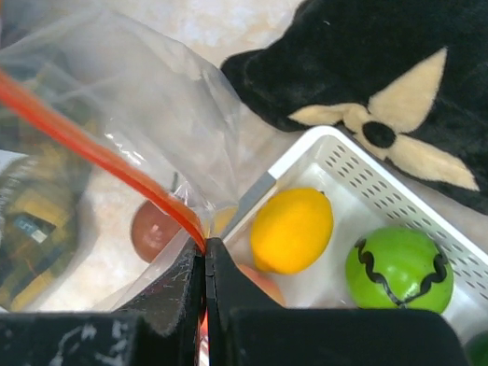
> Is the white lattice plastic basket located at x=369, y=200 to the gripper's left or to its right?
Right.
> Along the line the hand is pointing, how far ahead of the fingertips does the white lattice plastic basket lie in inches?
About 5.4 in.
